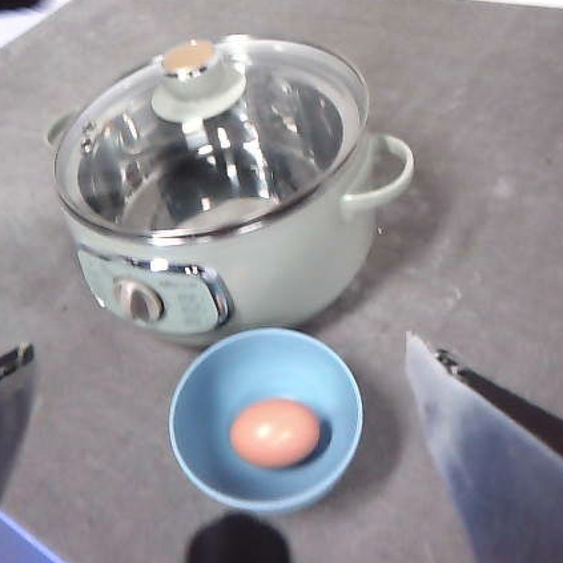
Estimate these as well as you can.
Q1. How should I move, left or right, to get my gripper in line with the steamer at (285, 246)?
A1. right

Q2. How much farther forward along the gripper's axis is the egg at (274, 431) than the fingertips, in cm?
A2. 19.5cm

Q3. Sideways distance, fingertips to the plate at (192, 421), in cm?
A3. 2.4cm to the left

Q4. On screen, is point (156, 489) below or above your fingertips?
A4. below

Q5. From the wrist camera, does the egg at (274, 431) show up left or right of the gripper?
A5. right

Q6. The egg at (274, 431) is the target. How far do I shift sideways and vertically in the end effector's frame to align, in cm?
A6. 2.9cm to the right, 17.5cm down

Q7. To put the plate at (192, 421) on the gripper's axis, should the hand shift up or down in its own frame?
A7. down

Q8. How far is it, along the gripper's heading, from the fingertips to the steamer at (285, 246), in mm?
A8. 248mm

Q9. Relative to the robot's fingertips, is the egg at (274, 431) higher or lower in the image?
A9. lower

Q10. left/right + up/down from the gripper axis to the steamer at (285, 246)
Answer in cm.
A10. 3.7cm to the right, 7.1cm down

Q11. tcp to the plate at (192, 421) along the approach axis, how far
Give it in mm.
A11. 213mm

